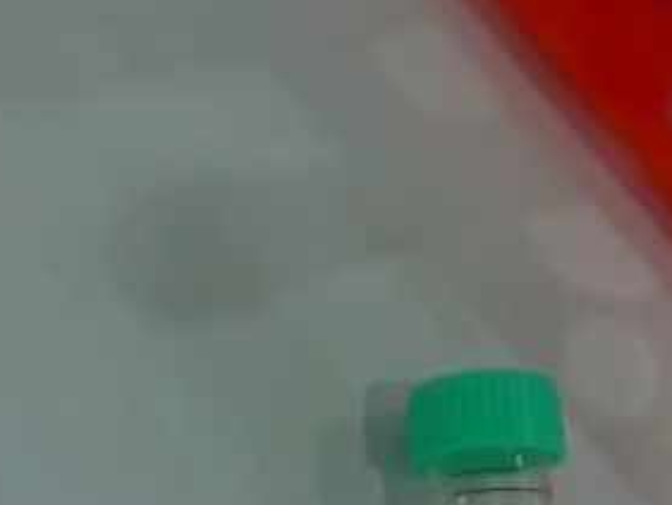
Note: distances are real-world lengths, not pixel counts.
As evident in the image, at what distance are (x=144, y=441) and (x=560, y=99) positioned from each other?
0.298 ft

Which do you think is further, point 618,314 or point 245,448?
point 618,314

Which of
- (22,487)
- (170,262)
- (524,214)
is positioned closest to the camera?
(22,487)

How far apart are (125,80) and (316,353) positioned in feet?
0.153

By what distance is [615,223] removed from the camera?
23.1 cm

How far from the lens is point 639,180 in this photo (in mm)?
236

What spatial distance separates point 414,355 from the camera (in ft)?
0.681

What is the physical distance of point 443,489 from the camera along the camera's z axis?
194 mm

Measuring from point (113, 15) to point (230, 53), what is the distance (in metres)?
0.018

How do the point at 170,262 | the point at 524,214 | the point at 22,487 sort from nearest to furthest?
1. the point at 22,487
2. the point at 170,262
3. the point at 524,214

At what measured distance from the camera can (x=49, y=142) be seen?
0.642 ft

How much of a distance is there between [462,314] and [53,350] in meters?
0.062

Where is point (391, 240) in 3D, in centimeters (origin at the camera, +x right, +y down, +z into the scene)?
(0.8, -0.2, 21.3)

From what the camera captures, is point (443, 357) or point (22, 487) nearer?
point (22, 487)

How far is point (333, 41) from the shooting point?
0.727 ft

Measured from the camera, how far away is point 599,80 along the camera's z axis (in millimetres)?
230

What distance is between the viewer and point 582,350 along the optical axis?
0.722 feet

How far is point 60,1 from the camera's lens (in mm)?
205

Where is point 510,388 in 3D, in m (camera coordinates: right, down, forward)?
(0.022, 0.017, 0.187)

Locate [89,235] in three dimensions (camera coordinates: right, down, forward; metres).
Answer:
(-0.033, -0.002, 0.193)

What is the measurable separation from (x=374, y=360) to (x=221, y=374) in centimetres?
2.3

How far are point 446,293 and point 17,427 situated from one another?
68 mm
